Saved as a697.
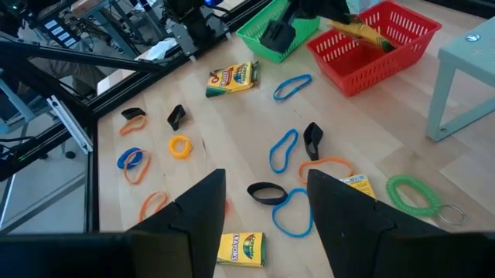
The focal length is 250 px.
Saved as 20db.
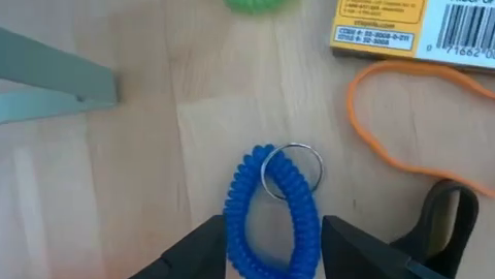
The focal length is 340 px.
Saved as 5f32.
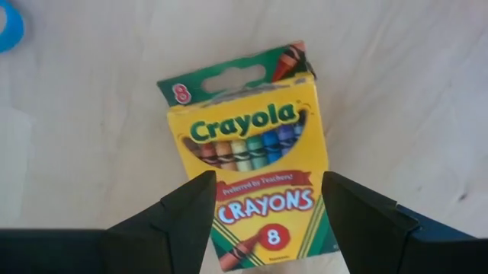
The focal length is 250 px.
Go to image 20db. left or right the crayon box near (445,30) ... right
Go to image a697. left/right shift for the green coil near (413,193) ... 18.1 centimetres right
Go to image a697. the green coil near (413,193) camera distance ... 28.5 centimetres
